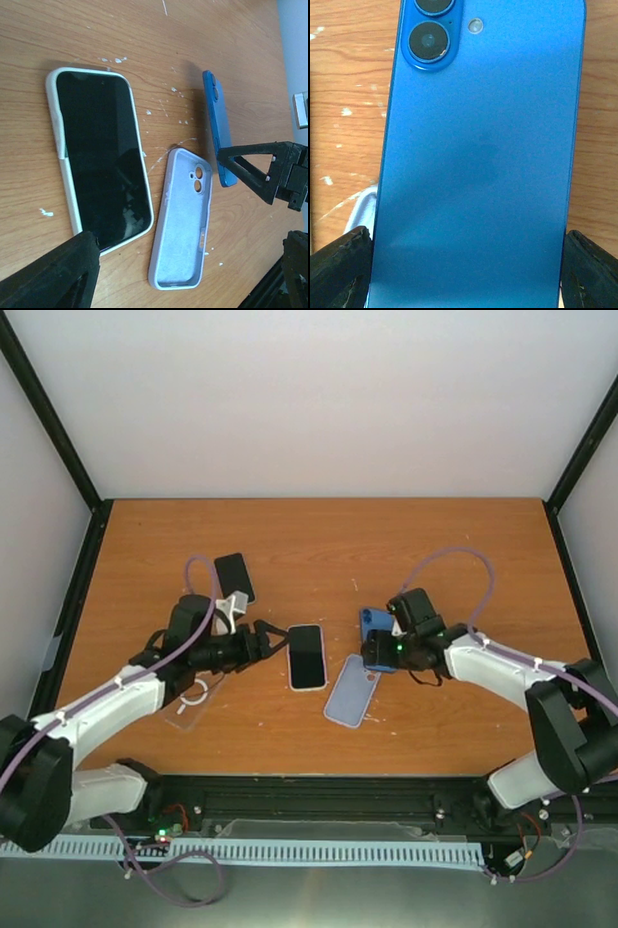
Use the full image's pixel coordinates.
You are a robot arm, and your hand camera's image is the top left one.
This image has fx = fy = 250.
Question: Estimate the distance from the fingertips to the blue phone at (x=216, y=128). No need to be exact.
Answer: about 223 millimetres

